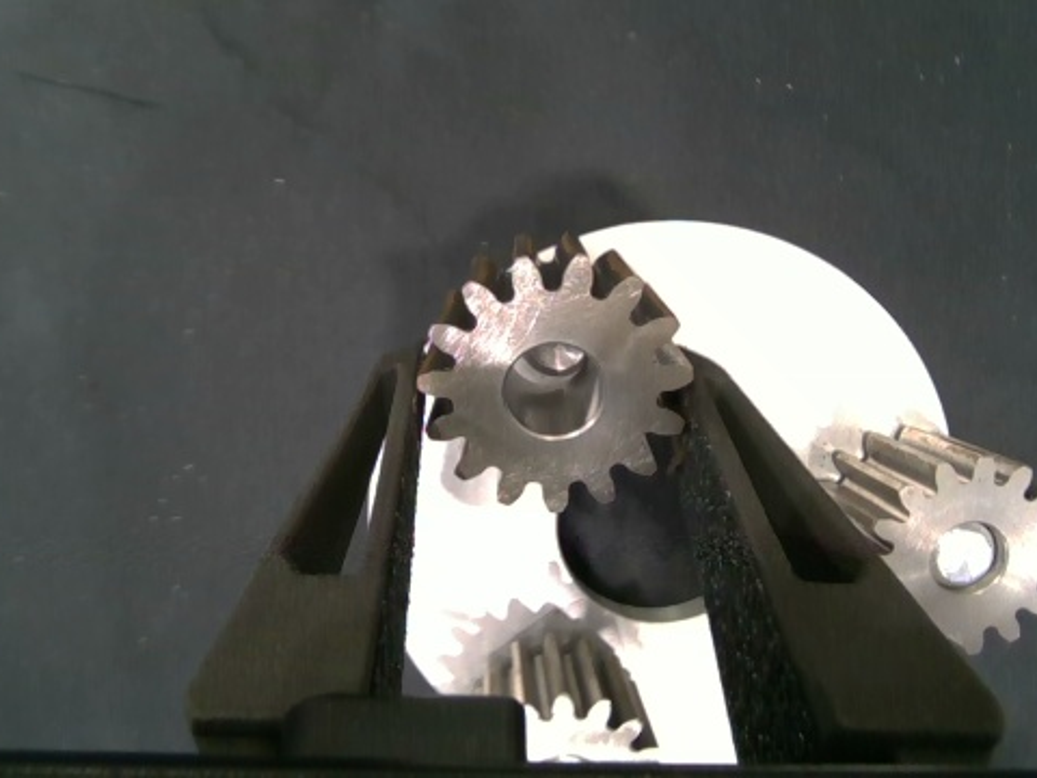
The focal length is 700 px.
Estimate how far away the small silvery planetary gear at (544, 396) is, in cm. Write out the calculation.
Actual span ≈ 3.7 cm
Endpoints: (499, 468), (627, 266)
Span in the image = √((627 - 499)² + (468 - 266)²) = 239 px
Depth = focal length · actual span / span in the image = 700 · 3.7 / 239 = 10.8 cm
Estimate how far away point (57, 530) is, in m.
0.169
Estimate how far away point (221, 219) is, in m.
0.158
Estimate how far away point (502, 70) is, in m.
0.154
